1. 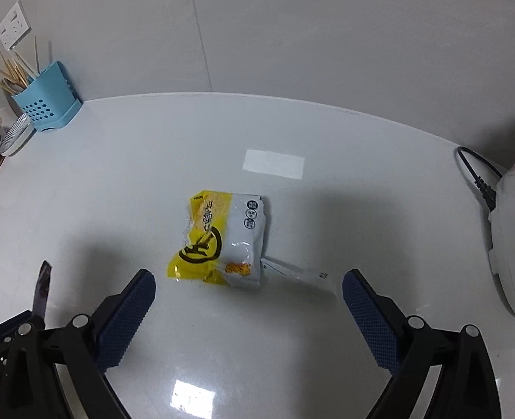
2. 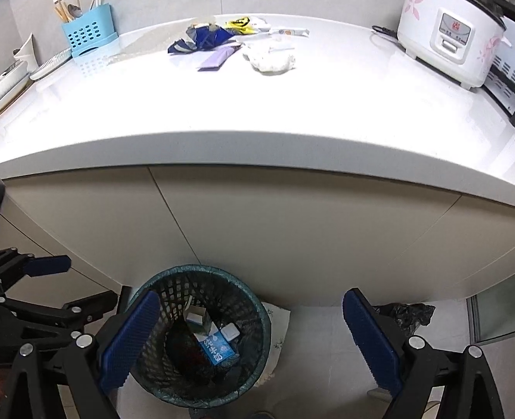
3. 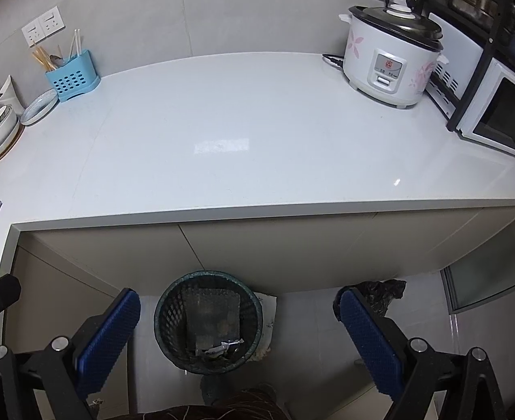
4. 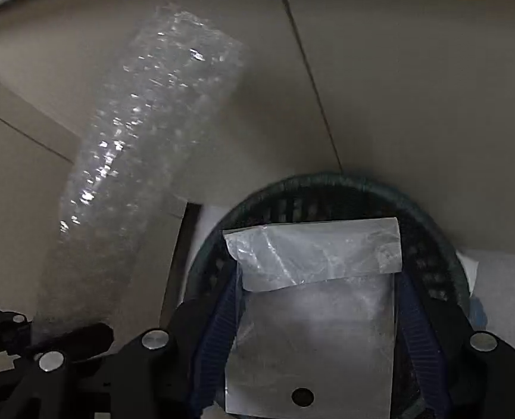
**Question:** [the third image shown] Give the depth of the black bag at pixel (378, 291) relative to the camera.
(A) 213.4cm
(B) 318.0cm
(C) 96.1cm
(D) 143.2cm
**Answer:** C

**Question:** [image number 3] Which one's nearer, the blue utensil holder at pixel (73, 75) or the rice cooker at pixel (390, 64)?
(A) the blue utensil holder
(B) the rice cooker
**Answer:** B

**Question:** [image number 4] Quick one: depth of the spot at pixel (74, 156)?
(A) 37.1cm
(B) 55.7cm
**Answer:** B

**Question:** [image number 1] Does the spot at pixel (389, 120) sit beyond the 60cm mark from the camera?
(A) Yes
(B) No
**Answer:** B

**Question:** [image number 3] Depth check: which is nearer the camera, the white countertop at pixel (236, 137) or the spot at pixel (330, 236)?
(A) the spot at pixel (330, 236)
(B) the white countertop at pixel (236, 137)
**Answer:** B

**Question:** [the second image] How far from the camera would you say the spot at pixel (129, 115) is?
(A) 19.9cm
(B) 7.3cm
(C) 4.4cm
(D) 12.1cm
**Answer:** A

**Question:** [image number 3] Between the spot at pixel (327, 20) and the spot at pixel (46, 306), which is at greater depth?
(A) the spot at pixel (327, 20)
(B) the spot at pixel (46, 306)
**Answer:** A

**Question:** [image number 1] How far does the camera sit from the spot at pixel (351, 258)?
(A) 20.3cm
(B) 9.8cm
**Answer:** A

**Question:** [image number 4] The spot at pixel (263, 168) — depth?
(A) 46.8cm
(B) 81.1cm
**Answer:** A

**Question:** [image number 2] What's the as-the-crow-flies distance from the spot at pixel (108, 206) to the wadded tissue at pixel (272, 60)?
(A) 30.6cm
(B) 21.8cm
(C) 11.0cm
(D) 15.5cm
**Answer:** A

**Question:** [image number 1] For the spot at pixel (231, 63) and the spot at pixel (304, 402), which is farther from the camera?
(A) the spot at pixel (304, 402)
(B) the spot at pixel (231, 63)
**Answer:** B

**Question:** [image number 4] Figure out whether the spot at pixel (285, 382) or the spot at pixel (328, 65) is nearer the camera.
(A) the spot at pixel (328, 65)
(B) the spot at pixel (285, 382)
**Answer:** B

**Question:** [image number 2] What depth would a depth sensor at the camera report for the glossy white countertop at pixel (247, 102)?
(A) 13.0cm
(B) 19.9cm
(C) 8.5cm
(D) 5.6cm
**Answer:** B

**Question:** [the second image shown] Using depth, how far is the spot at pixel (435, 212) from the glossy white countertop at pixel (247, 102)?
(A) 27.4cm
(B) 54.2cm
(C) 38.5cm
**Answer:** A

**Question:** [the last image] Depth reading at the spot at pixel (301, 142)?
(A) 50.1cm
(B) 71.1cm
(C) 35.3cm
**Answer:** C

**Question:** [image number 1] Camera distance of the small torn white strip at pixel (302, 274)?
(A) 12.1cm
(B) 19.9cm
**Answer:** B

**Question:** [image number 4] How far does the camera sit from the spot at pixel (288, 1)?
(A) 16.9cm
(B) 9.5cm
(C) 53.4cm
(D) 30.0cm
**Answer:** A

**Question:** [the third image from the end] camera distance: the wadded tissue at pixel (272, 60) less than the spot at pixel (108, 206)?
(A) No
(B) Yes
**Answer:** B

